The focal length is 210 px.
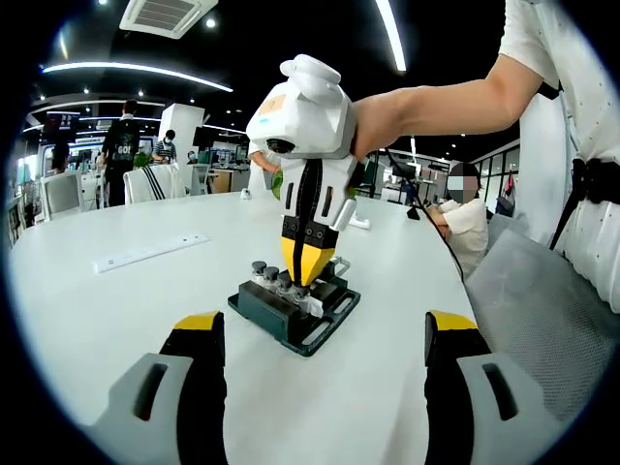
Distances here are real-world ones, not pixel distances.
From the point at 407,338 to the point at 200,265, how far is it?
0.36 m

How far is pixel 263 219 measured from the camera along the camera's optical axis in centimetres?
69.4

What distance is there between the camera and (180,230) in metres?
0.47

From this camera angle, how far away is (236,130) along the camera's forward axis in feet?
18.48

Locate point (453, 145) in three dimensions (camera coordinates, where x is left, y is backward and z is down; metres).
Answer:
(-3.874, -4.590, -2.357)

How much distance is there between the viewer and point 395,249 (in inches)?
22.26

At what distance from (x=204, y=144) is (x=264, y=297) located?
165.28 inches

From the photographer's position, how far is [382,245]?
23.00 inches

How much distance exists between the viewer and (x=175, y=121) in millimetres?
3924

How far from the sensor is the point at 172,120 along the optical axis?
3.83m

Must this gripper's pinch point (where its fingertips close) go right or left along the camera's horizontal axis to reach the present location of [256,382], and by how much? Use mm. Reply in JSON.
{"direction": "left", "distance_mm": 61}

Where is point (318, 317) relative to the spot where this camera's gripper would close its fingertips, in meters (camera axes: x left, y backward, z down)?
(0.004, -0.122, 0.053)

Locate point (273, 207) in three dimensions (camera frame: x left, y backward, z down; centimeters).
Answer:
(20.7, -91.5, -9.2)

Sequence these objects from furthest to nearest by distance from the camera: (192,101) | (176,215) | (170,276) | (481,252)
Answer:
(192,101) → (481,252) → (176,215) → (170,276)

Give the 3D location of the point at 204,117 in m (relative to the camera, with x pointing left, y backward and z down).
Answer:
(3.444, -4.811, -3.326)

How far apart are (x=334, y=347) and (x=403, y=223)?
0.89 meters

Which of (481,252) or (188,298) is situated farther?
(481,252)

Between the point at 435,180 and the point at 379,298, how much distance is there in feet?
18.34

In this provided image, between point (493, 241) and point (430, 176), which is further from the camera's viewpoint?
point (430, 176)

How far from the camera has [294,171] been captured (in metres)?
0.20

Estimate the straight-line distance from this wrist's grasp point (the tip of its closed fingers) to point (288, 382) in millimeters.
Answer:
98

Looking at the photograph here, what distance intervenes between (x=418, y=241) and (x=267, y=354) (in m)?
0.65

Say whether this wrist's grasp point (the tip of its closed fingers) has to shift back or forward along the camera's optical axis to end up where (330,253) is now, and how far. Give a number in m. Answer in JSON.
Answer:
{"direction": "forward", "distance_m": 0.076}

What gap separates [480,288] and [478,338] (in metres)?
0.36

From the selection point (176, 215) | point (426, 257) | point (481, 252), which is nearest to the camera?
point (426, 257)

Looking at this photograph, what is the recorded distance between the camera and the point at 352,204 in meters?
0.17

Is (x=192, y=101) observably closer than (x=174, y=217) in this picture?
No
